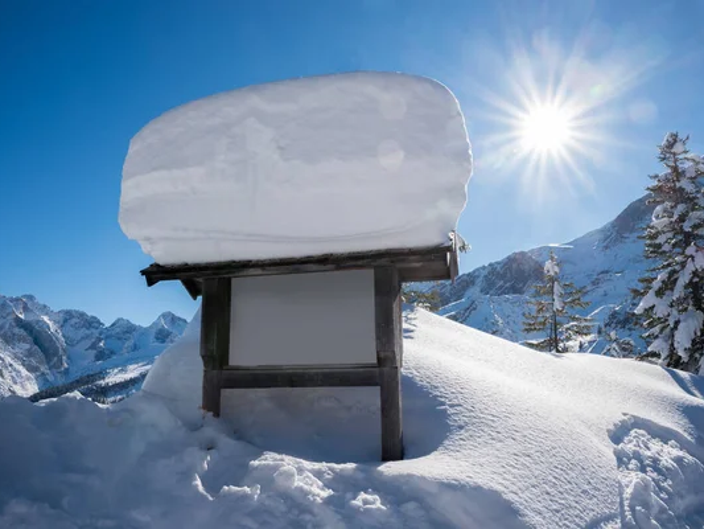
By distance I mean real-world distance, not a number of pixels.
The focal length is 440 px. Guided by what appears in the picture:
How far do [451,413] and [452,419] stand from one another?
160 millimetres

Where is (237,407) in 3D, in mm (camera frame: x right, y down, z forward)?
(-1556, 1942, 6000)

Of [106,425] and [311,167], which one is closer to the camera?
[106,425]

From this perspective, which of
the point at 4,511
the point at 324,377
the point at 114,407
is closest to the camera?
the point at 4,511

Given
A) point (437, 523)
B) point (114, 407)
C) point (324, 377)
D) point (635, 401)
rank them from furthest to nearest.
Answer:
1. point (635, 401)
2. point (324, 377)
3. point (114, 407)
4. point (437, 523)

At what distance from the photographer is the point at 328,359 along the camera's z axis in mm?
5581

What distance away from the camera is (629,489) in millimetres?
5364

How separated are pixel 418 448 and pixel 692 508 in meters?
4.24

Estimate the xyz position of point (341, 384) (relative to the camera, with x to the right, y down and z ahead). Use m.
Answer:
(-0.13, 1.45, 5.36)

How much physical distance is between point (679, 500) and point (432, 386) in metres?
3.56

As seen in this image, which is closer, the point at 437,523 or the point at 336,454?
the point at 437,523

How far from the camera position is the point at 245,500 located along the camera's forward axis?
3.66m

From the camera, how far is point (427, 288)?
2554cm

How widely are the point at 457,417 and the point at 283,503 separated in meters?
2.81

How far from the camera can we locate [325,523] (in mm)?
3530

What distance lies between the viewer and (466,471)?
170 inches

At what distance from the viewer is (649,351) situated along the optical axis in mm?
16009

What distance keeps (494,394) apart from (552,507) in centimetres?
237

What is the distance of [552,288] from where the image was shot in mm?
27417

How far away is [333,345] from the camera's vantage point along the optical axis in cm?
560

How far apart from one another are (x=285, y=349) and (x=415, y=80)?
3.72 metres

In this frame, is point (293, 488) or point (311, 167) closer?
point (293, 488)

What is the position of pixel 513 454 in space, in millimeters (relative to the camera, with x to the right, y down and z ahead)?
(1805, 2124, 4903)
